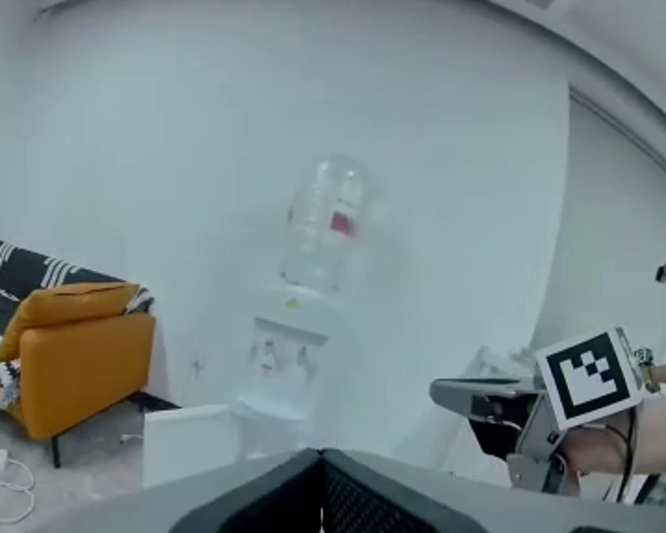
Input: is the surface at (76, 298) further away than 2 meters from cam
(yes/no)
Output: no
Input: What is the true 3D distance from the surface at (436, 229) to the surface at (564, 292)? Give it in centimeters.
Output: They're about 77.2 centimeters apart.
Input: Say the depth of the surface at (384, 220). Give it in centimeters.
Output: About 123.7 centimeters.
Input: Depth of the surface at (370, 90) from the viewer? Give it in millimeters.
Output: The surface at (370, 90) sits about 1279 millimeters away.
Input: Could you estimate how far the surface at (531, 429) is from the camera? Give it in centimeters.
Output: 17.8 centimeters from the camera.
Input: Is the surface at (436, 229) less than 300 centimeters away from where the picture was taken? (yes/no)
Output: yes
